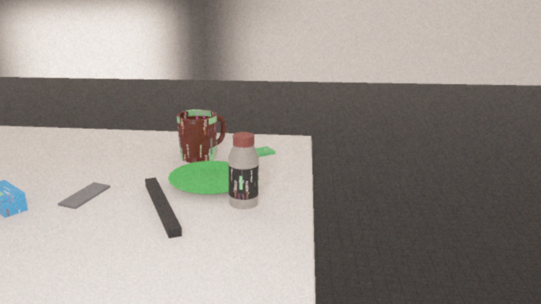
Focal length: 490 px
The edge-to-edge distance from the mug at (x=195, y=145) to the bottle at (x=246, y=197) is 15.1 cm.
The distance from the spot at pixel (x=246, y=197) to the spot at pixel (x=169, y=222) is 11.8 cm.
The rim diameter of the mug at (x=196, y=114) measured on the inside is 6.3 cm.
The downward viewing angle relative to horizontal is 20°.
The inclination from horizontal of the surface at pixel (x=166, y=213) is 1°.
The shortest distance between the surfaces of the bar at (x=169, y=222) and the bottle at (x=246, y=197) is 8.6 cm.
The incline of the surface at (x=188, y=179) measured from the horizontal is 0°.
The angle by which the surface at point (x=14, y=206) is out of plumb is 0°.
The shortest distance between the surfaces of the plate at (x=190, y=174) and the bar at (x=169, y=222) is 1.7 cm.
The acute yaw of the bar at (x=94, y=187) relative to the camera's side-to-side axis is 71°.
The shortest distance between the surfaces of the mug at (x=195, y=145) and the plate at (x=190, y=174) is 1.6 cm.
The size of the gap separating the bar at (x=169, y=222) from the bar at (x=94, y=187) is 5.5 cm.
